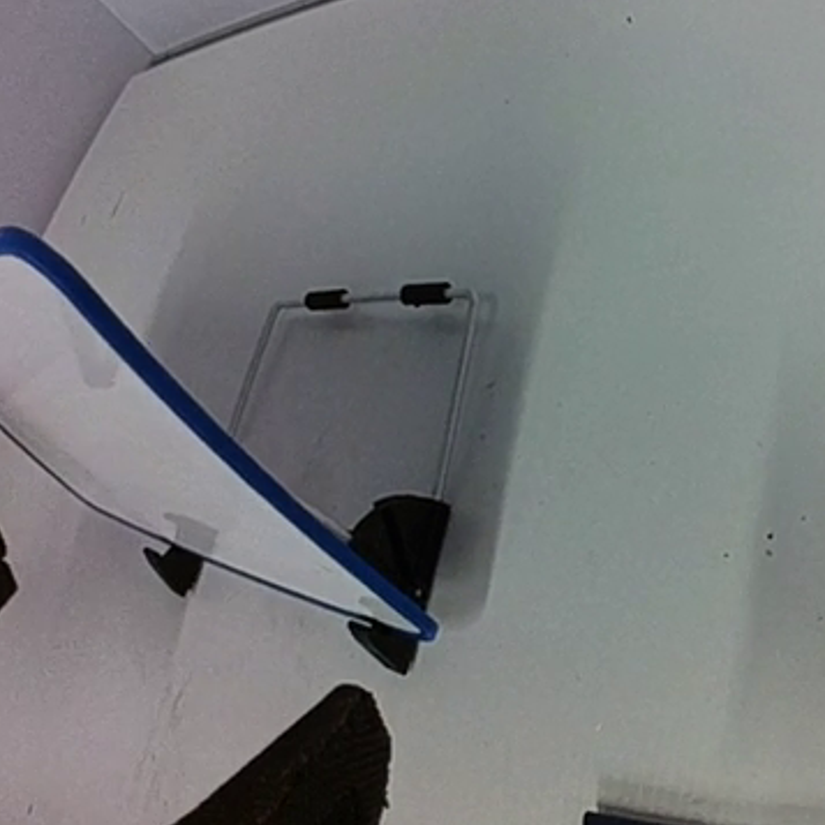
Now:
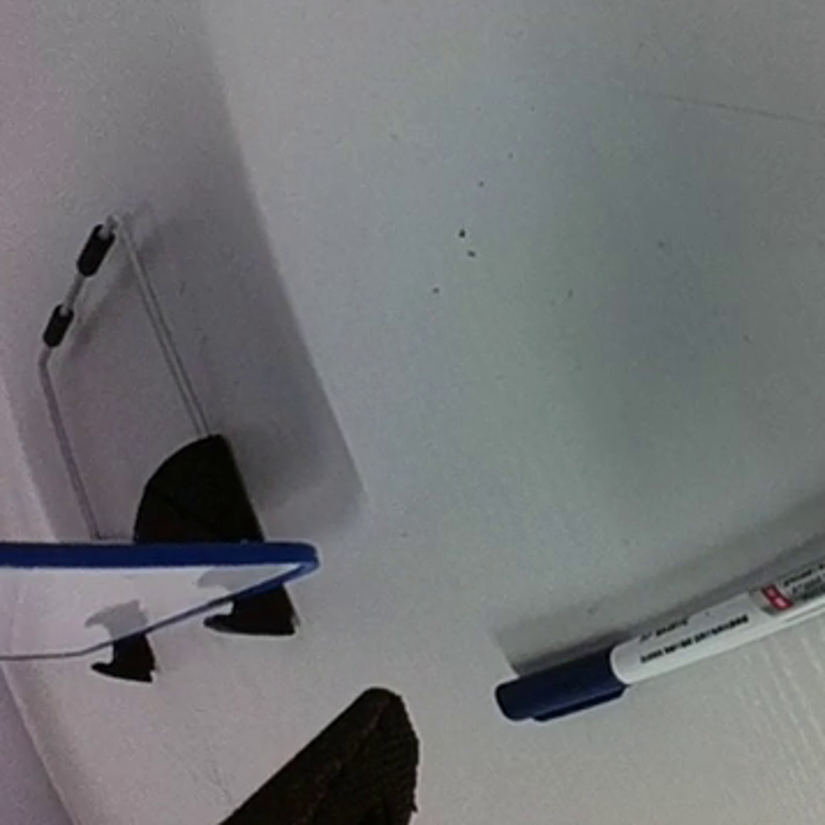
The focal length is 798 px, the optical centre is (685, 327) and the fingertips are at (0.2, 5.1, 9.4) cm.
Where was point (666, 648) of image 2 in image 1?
out of view
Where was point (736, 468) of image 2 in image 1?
out of view
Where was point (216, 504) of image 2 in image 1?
[419, 554]
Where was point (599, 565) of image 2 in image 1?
[720, 777]
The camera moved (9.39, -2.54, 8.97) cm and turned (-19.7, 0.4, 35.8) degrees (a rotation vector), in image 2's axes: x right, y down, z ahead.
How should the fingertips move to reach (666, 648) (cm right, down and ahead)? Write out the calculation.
In image 1: out of view, so can't triangulate
Depth by eye: about 17.4 cm
Right of the camera: about -0.4 cm
Down from the camera: about 7.4 cm
Offset = (right, down, depth) - fingertips = (-0.4, 7.4, 17.4) - (0.2, 5.1, 9.4) = (-0.6, 2.3, 8.0) cm
Would closing now pinch that exact spot? no
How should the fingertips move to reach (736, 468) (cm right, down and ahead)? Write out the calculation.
In image 1: out of view, so can't triangulate
Depth by eye: about 16.9 cm
Right of the camera = (x - centre x) * depth / focal length = (736 - 685) * 16.9 / 798 = 1.1 cm
Down from the camera = (y - centre y) * depth / focal length = (468 - 327) * 16.9 / 798 = 3.0 cm
Offset = (right, down, depth) - fingertips = (1.1, 3.0, 16.9) - (0.2, 5.1, 9.4) = (0.9, -2.1, 7.5) cm
Would closing now pinch that exact spot? no
